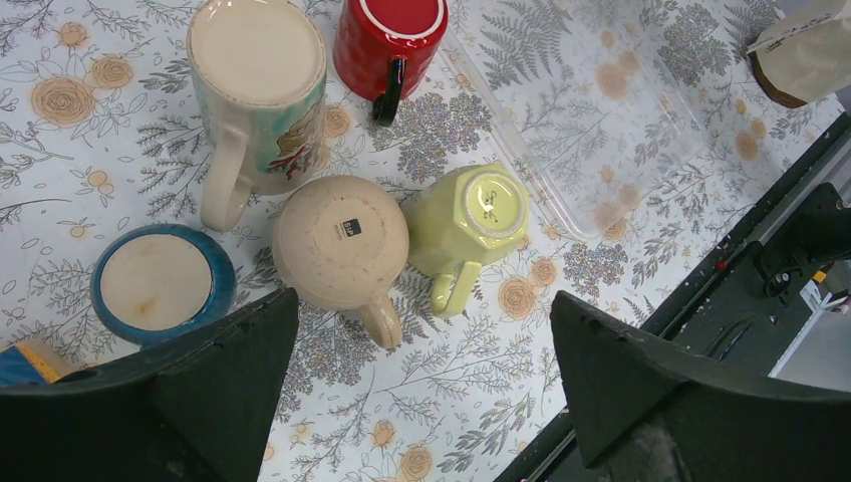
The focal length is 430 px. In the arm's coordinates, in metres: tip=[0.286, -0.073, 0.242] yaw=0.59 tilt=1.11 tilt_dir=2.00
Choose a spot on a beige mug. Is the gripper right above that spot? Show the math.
Beige mug: pixel (341, 228)
Where the gripper would land: (342, 323)
Gap right in the picture ≈ -0.014 m
Gap up in the picture ≈ 0.059 m
Picture right, in the arm's axes = (cos(yaw), sin(yaw)) = (cos(0.59), sin(0.59)) = (0.831, 0.556)
Picture up, in the arm's axes = (-sin(yaw), cos(yaw)) = (-0.556, 0.831)
Move = gap right × picture right + gap up × picture up = -0.014 × (0.831, 0.556) + 0.059 × (-0.556, 0.831) = (-0.044, 0.041) m
Goal = tip + move = (0.286, -0.073) + (-0.044, 0.041) = (0.242, -0.032) m
Distance to move = √((-0.044)² + 0.041²) = 0.060 m
Lined up (within 0.02 m)? 0.060 ≥ 0.02, so no
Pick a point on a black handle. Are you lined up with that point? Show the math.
Black handle: pixel (385, 104)
Where the gripper would land: (342, 323)
Gap right in the picture ≈ 0.022 m
Gap up in the picture ≈ 0.179 m
Picture right, in the arm's axes = (cos(yaw), sin(yaw)) = (cos(0.59), sin(0.59)) = (0.831, 0.556)
Picture up, in the arm's axes = (-sin(yaw), cos(yaw)) = (-0.556, 0.831)
Move = gap right × picture right + gap up × picture up = 0.022 × (0.831, 0.556) + 0.179 × (-0.556, 0.831) = (-0.081, 0.161) m
Goal = tip + move = (0.286, -0.073) + (-0.081, 0.161) = (0.205, 0.088) m
Distance to move = √((-0.081)² + 0.161²) = 0.180 m
Lined up (within 0.02 m)? 0.180 ≥ 0.02, so no
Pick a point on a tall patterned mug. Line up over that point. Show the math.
Tall patterned mug: pixel (255, 44)
Where the gripper would land: (342, 323)
Gap right in the picture ≈ -0.072 m
Gap up in the picture ≈ 0.148 m
Picture right, in the arm's axes = (cos(yaw), sin(yaw)) = (cos(0.59), sin(0.59)) = (0.831, 0.556)
Picture up, in the arm's axes = (-sin(yaw), cos(yaw)) = (-0.556, 0.831)
Move = gap right × picture right + gap up × picture up = -0.072 × (0.831, 0.556) + 0.148 × (-0.556, 0.831) = (-0.142, 0.083) m
Goal = tip + move = (0.286, -0.073) + (-0.142, 0.083) = (0.144, 0.010) m
Distance to move = √((-0.142)² + 0.083²) = 0.164 m
Lined up already (within 0.02 m)? 0.164 ≥ 0.02, so no
